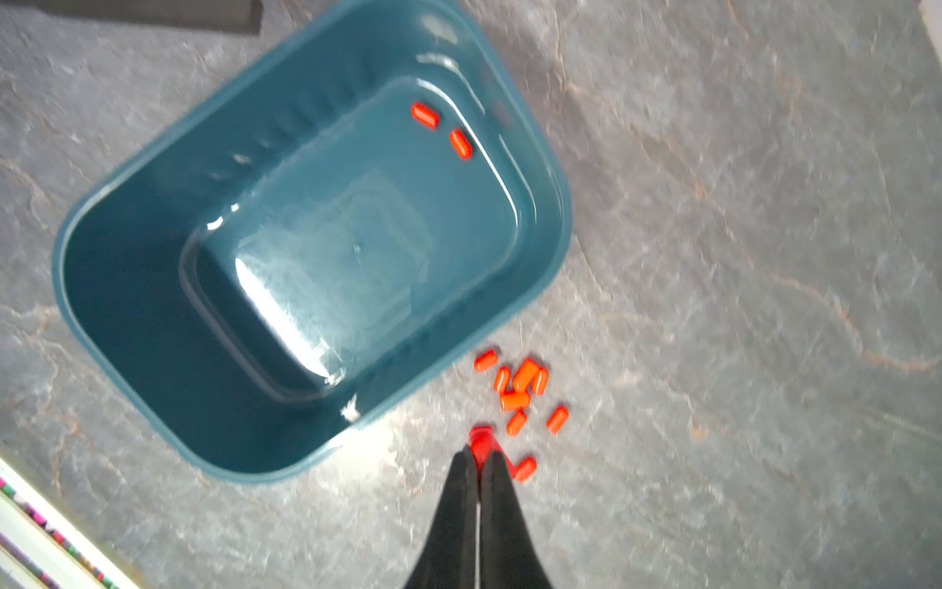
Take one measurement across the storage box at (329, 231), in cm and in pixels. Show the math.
Real span ≈ 24.3 cm
Edge pixels: (122, 392), (515, 88)
Span in the image = √((515 − 122)² + (392 − 88)²) = 497 px
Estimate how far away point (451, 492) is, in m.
0.079
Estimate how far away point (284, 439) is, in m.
0.205
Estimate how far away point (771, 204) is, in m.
0.253
